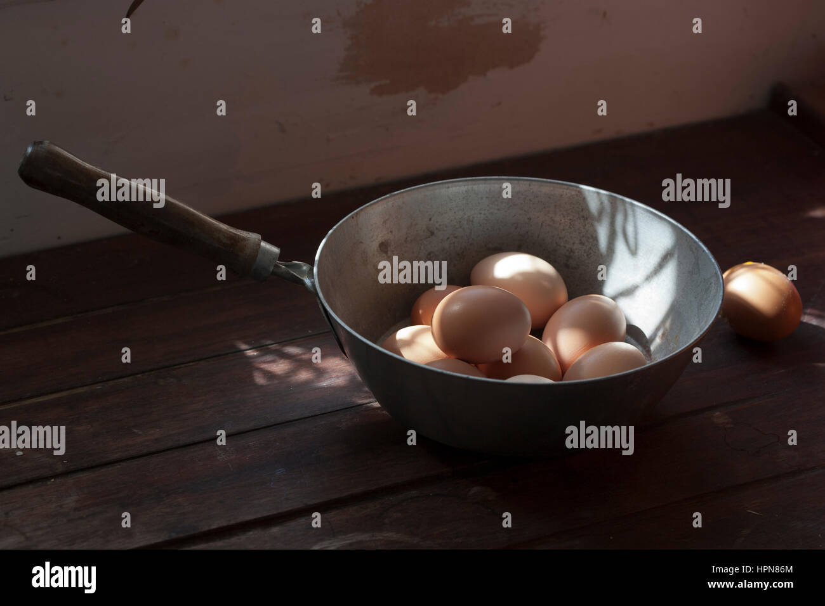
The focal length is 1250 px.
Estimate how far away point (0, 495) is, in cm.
70.1
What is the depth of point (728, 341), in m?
0.805
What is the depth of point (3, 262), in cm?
92.5
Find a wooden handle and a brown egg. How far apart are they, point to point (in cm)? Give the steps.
Wooden handle: at (146, 210), depth ≈ 68.8 cm
Brown egg: at (480, 323), depth ≈ 69.2 cm
Offset in the image plane ≈ 19.4 cm
Depth offset = 69.2 - 68.8 = 0.4 cm
Distance = √(offset in the image plane² + depth offset²) = √(19.4² + 0.4²) = 19.4 cm
